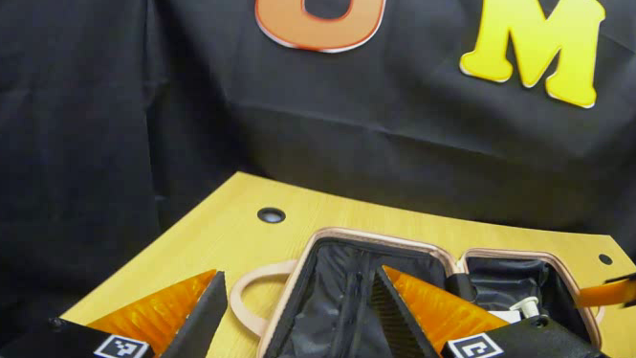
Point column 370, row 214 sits 60.5 cm from the camera.
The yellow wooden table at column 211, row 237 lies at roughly 44.5 cm from the camera.
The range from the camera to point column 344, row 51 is 51.7 cm.
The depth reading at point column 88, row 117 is 44.7 cm.
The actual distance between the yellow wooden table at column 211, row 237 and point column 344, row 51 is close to 43.9 cm.
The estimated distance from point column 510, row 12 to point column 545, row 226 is 57.1 cm.
